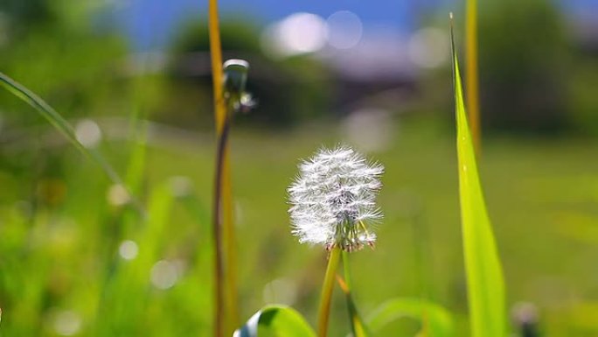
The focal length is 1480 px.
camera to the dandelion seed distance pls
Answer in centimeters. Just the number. 55.7
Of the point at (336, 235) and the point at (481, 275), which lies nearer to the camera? point at (336, 235)
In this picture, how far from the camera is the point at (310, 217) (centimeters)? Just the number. 55.4
